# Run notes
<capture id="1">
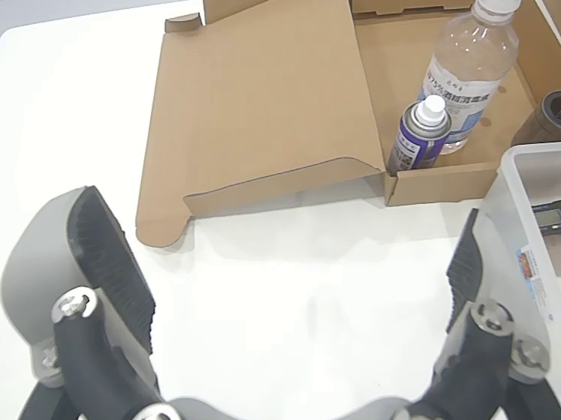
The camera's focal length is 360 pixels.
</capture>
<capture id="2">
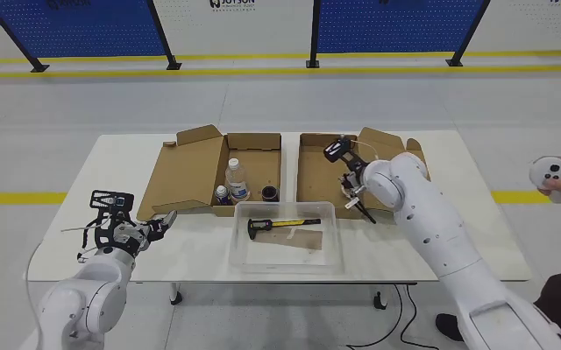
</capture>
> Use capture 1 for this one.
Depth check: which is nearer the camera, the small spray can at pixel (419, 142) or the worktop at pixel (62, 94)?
small spray can
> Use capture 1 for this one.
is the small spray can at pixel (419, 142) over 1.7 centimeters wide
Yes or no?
yes
